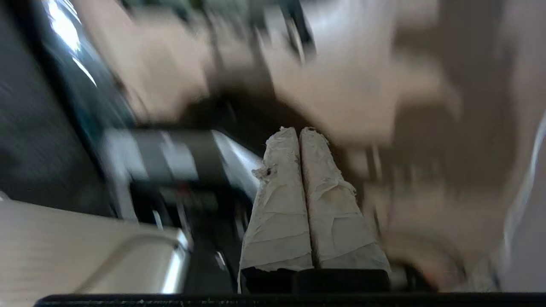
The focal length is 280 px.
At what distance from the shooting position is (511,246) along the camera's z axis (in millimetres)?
704

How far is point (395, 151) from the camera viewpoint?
640mm

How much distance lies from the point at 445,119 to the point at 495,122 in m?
0.090

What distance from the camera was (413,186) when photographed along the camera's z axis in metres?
0.682

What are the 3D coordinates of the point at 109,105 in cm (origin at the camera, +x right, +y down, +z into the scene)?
(-45.9, -13.7, 76.7)

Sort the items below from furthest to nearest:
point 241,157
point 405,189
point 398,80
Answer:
point 405,189 → point 398,80 → point 241,157

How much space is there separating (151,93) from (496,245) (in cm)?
100.5

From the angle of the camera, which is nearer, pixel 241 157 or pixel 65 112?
pixel 241 157

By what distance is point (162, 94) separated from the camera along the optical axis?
743mm

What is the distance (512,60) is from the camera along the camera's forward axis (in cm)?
48.0

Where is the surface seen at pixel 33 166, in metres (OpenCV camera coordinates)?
(-0.586, 0.030, 0.666)

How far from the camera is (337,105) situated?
0.619 metres

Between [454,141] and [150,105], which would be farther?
[150,105]

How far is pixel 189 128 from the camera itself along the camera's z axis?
476mm

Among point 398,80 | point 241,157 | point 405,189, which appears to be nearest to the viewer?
point 241,157

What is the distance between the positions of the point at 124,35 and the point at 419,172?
79.1 cm

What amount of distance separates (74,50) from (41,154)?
279 mm

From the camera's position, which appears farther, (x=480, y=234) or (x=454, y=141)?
(x=480, y=234)

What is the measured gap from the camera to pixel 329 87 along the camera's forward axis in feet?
1.970

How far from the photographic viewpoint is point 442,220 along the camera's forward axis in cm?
72.2

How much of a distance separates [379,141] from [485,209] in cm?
31.9

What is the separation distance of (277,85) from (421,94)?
0.303m

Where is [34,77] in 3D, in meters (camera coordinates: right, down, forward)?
(-0.578, -0.185, 0.661)
